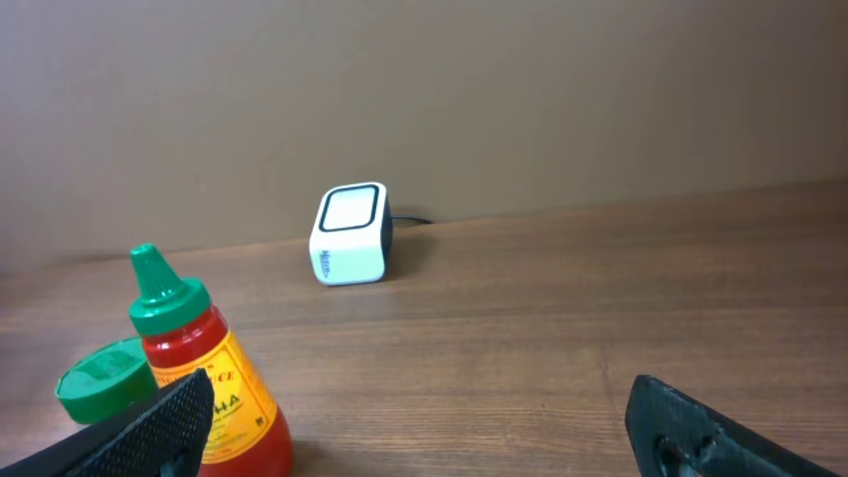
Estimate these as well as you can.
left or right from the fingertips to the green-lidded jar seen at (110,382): left
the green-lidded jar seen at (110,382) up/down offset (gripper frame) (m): 0.142 down
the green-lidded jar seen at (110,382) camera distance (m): 0.294
